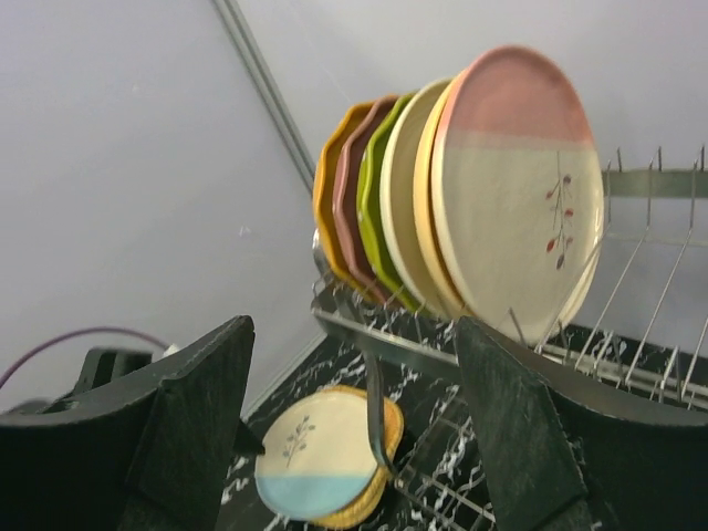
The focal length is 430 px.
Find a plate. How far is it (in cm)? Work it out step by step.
Location: (517, 179)
Endpoints: (509, 46), (525, 339)
Apparent size = √((525 - 509)² + (339 - 46)²) = 293 px
Real size ≈ 20.1 cm
Depth = focal length × real size / apparent size = 430 × 20.1 / 293 = 29.5 cm
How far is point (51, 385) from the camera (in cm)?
69.3
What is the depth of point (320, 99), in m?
0.77
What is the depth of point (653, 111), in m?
0.44
